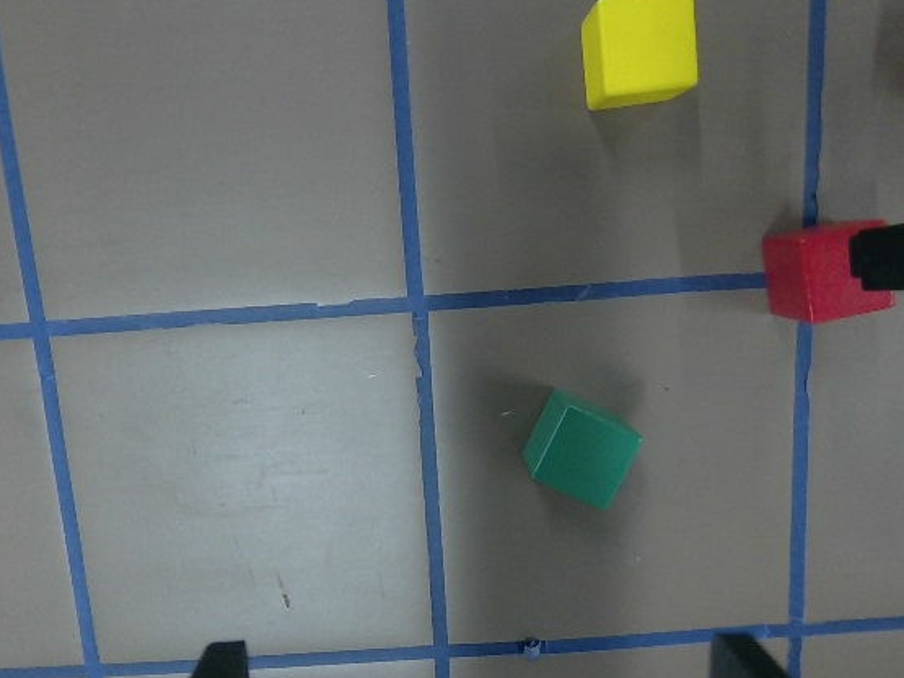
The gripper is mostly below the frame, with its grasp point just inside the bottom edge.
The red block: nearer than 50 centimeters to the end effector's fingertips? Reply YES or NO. YES
